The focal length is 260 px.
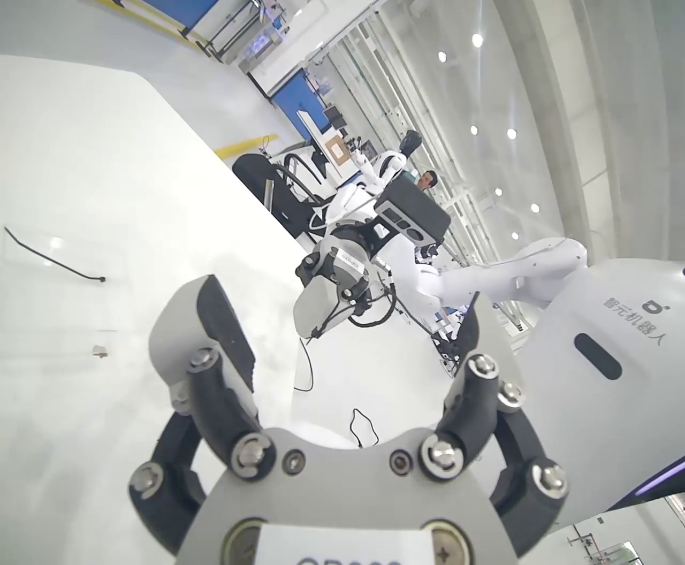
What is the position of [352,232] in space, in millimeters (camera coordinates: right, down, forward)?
(6, -62, 315)

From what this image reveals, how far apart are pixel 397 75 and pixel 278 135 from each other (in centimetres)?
263.9

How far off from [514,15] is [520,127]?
5.539ft

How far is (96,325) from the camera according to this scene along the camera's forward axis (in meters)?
0.23

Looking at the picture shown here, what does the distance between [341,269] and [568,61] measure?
5495 mm

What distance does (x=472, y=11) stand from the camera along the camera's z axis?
3533mm

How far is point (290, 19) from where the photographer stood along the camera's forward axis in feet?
12.68

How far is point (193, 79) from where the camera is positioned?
2.59m

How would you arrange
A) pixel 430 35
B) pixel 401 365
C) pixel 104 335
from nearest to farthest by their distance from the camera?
1. pixel 104 335
2. pixel 401 365
3. pixel 430 35

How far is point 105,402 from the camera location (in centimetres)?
20.6

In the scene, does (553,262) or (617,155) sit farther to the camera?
(617,155)

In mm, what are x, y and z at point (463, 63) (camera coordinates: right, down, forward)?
(1968, -3759, 4160)

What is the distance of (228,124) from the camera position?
274.4 cm

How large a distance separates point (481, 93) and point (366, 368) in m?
5.02

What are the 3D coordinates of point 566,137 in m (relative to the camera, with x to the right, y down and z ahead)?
(3.601, -2.401, 3.953)

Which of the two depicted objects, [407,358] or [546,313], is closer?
[546,313]

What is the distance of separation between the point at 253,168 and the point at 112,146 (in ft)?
3.13

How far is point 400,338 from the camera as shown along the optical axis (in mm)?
3416

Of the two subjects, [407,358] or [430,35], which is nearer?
[407,358]

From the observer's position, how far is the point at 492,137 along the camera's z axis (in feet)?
15.38

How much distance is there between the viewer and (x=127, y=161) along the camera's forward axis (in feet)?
1.22

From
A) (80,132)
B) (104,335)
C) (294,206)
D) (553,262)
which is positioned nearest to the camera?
(104,335)

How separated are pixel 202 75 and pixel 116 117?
3488 millimetres
